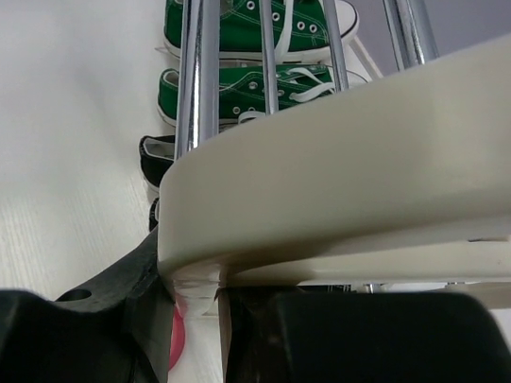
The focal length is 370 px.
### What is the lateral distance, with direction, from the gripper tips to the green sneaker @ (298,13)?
The left/right displacement of the green sneaker @ (298,13) relative to the tool tip is 11.8 centimetres right.

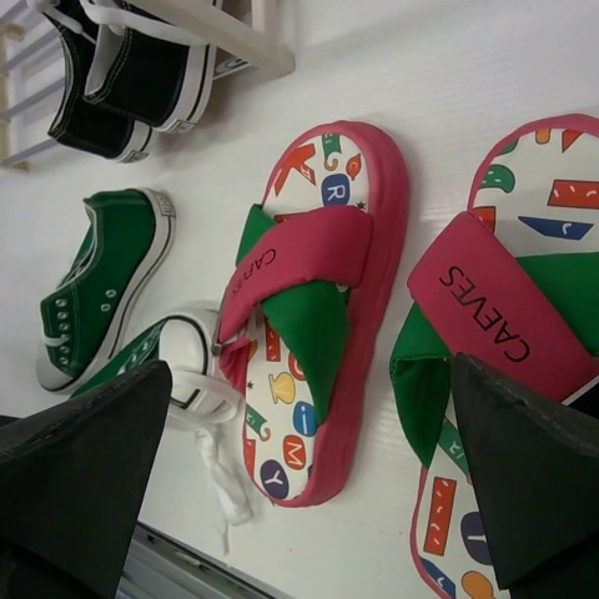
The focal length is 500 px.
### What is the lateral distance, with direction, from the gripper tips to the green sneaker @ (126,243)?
The left/right displacement of the green sneaker @ (126,243) relative to the tool tip is 16.5 centimetres left.

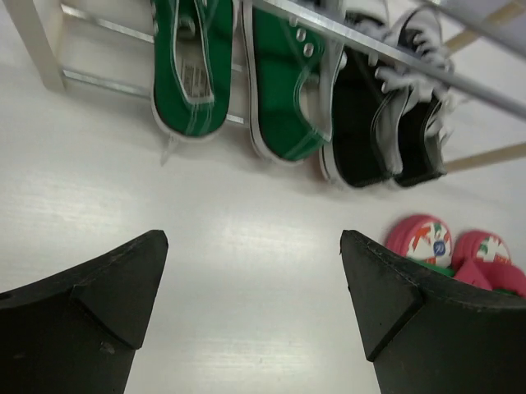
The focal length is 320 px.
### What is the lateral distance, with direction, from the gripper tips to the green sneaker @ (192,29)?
The left/right displacement of the green sneaker @ (192,29) relative to the tool tip is 5.1 centimetres left.

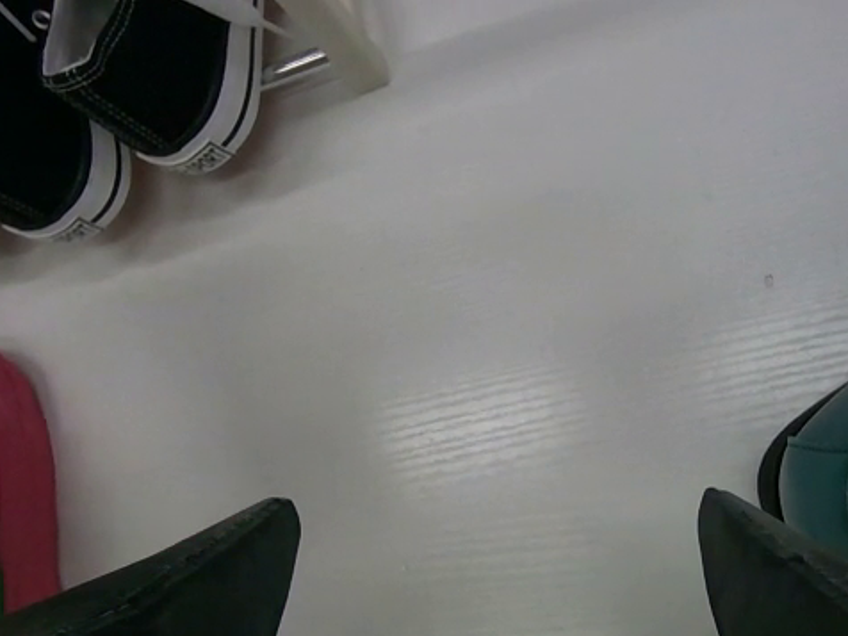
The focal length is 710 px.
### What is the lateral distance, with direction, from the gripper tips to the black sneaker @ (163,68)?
The left/right displacement of the black sneaker @ (163,68) relative to the tool tip is 13.8 centimetres left.

